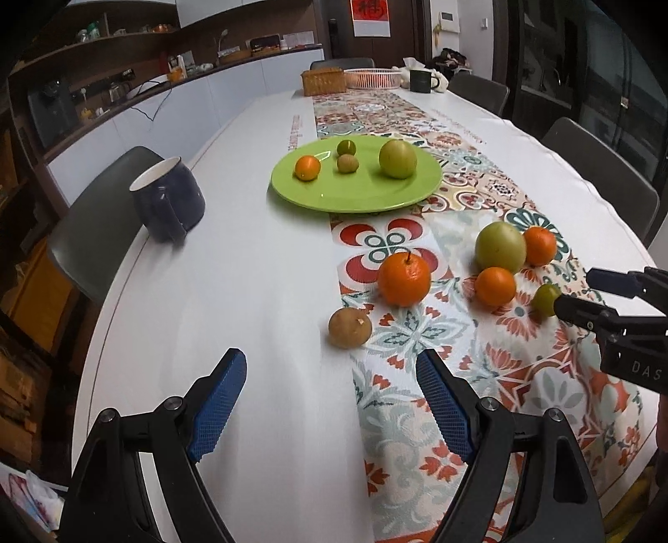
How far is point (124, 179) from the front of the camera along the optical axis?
343 mm

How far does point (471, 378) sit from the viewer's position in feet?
0.488

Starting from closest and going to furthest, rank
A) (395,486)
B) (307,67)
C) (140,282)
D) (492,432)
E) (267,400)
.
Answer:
(492,432) < (395,486) < (267,400) < (140,282) < (307,67)

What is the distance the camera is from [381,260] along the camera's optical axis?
22.2cm

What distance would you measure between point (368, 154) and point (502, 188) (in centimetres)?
20.5

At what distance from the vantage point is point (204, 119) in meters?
1.329

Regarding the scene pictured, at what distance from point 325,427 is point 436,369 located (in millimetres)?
88

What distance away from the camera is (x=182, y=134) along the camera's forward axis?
1096mm

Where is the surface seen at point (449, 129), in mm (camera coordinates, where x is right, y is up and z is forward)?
(254, 334, 439)

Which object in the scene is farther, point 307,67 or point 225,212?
point 307,67

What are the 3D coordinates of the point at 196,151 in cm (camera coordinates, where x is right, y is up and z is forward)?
(-82.7, 80.7, 126.2)

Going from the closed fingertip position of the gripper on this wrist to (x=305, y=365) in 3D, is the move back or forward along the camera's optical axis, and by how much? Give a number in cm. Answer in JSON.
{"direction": "forward", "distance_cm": 4.0}

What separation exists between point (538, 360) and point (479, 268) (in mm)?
99

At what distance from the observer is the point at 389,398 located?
15.0 centimetres

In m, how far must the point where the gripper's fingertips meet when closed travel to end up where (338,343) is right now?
0.035

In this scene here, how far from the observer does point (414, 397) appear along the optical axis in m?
0.148

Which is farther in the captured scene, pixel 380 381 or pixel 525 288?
pixel 525 288

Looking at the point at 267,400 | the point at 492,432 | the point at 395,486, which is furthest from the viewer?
the point at 267,400

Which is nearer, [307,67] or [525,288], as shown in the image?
[525,288]

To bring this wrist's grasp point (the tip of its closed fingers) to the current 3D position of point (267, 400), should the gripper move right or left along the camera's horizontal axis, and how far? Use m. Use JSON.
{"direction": "left", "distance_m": 0.043}

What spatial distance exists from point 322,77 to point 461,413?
3.321ft

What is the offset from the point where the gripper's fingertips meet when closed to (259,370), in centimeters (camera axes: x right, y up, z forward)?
(-5.1, -2.7, 4.0)

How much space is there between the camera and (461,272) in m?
0.205

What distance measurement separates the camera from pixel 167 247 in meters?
0.276

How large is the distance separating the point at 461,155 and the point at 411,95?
0.561 m

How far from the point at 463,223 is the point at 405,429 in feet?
0.693

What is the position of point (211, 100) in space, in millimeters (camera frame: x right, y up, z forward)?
(-894, 1367, 1392)
